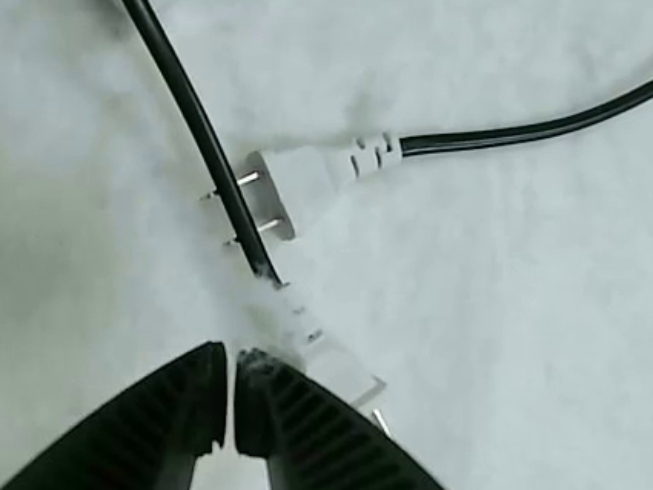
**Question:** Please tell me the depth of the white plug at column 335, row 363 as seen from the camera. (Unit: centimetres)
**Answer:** About 17.8 centimetres

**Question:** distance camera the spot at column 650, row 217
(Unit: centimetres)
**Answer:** About 19.7 centimetres

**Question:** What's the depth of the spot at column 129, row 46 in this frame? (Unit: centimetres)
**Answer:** About 17.3 centimetres

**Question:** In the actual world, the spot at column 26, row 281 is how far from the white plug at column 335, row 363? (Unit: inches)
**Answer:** About 3.1 inches

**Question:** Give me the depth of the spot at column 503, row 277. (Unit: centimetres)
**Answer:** About 18.8 centimetres

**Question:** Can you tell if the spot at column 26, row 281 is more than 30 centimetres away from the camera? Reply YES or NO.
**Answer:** NO

